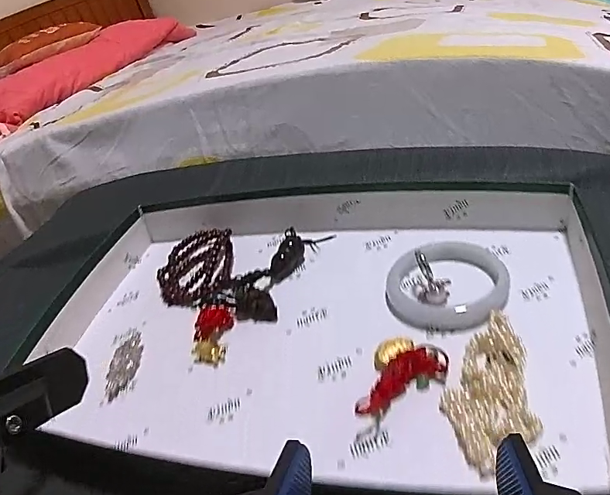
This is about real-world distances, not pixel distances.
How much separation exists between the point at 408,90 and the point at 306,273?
0.261 m

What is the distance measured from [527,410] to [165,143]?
0.558 metres

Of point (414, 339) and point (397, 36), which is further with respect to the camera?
point (397, 36)

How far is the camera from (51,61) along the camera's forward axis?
1217 millimetres

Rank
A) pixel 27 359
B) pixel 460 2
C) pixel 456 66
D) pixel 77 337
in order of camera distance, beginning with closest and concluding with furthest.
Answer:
pixel 27 359 → pixel 77 337 → pixel 456 66 → pixel 460 2

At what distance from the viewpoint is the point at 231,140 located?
0.562 meters

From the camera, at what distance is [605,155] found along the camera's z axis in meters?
0.381

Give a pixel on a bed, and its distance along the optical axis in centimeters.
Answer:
(436, 71), 44.3 centimeters

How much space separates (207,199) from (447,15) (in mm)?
711

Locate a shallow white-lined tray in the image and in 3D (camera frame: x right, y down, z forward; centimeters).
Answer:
[583, 249], at (15.2, -0.4, 23.1)

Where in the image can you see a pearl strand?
[490,396]

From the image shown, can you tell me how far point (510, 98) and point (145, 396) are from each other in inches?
15.85

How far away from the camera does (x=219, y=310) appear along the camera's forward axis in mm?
268

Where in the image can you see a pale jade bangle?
(447, 284)

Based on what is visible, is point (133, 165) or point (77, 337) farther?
point (133, 165)

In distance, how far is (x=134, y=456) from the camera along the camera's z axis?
16.9cm

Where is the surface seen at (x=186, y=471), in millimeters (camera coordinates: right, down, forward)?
(-48, 81, 162)

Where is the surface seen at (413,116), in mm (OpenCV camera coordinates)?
(105, -136, 465)

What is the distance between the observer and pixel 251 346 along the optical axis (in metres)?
0.255

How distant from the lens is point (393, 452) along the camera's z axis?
17.9cm

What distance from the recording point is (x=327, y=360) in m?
0.232
